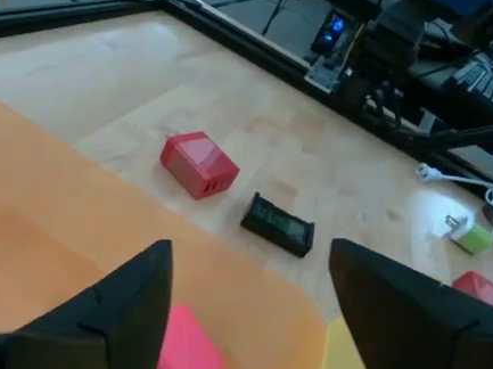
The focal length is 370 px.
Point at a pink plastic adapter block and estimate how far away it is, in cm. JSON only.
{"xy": [202, 166], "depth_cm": 31.2}
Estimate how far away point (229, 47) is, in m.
0.63
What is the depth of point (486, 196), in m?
0.54
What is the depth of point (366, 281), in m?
0.09
